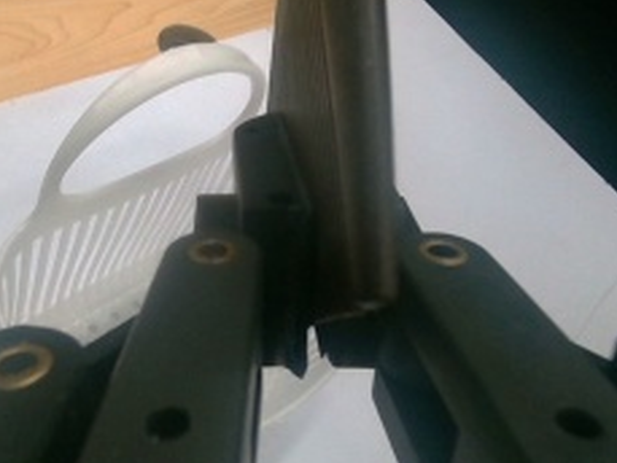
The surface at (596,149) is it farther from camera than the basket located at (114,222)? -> yes
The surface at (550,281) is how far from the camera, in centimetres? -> Its depth is about 41.3 centimetres.
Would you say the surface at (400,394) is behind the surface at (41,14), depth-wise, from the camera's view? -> no
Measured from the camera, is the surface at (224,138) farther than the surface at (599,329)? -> no
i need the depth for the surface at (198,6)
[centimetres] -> Roughly 43.7 centimetres.
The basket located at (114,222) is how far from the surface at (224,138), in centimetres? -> Just about 5.1 centimetres.
